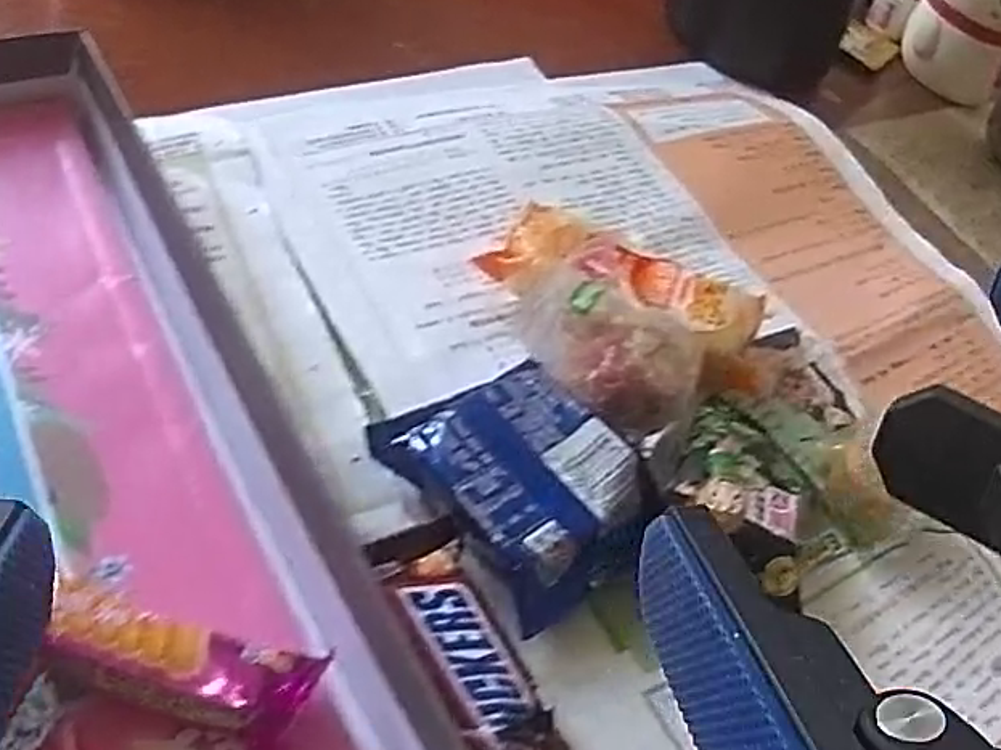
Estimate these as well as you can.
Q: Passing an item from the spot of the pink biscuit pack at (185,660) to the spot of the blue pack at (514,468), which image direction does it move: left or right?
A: right
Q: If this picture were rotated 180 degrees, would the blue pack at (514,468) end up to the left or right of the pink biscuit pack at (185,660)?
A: left
